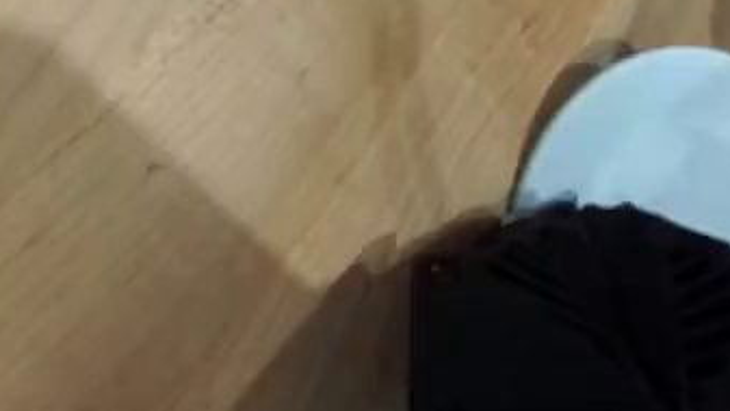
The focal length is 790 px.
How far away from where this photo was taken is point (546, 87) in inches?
8.07

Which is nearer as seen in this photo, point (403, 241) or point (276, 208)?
point (276, 208)

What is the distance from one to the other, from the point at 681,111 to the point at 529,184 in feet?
0.156

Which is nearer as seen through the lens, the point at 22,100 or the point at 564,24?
the point at 22,100

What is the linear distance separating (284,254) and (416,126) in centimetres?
4.3

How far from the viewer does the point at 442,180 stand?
177 millimetres

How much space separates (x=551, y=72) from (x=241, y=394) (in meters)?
0.118

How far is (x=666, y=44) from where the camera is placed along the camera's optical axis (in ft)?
0.853

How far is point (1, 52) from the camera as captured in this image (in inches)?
4.05

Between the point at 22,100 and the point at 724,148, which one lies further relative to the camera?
the point at 724,148

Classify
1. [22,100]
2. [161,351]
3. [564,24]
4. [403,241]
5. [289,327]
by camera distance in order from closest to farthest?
1. [22,100]
2. [161,351]
3. [289,327]
4. [403,241]
5. [564,24]

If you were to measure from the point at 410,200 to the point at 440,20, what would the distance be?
4.0 centimetres

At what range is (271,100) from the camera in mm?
137

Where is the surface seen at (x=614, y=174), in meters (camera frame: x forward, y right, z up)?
(0.210, 0.067, 0.009)

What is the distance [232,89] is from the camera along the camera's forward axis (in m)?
0.130

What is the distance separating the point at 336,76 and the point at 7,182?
0.063 metres

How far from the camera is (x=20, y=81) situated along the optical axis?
0.344ft

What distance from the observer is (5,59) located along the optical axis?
103 millimetres

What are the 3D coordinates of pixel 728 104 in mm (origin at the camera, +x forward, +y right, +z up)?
(211, 99, 27)

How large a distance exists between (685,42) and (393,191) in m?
0.162

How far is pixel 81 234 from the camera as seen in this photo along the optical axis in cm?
11.5

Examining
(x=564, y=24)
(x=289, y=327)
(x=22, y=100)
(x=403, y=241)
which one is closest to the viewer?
(x=22, y=100)

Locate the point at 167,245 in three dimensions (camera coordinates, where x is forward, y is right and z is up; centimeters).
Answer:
(12.6, -3.1, -0.6)
